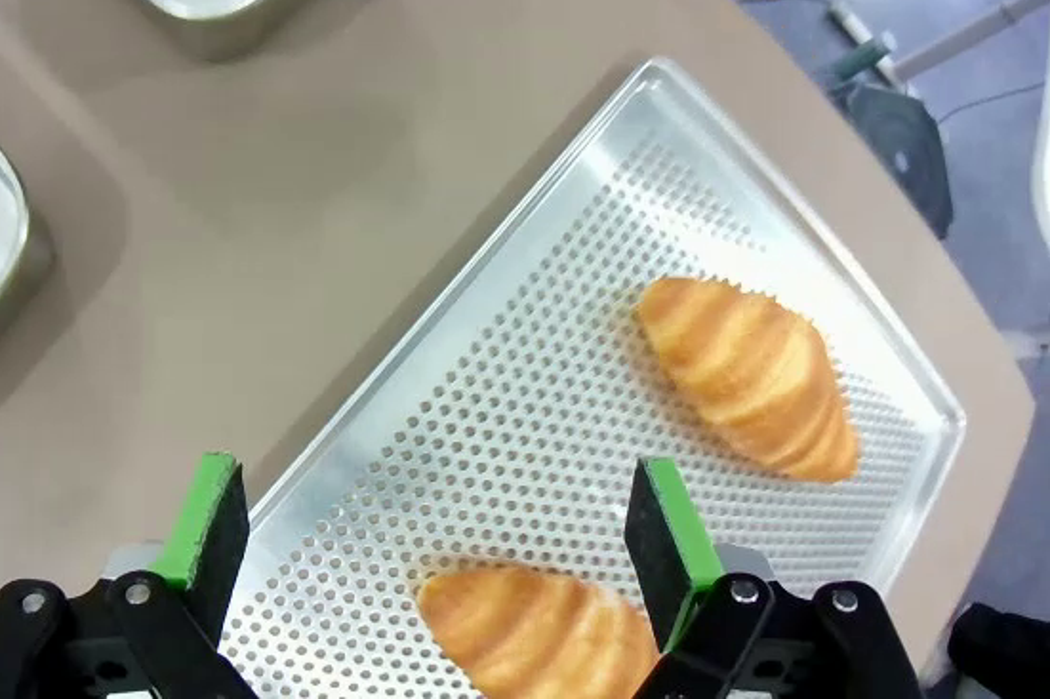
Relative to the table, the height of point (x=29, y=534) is 0 millimetres.
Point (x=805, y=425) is 45 millimetres above the table.
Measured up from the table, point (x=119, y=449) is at 0 millimetres.
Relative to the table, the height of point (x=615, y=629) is 41 millimetres.
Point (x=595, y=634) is 43 millimetres above the table.
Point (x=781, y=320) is 44 millimetres above the table.
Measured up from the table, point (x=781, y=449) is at 35 millimetres.
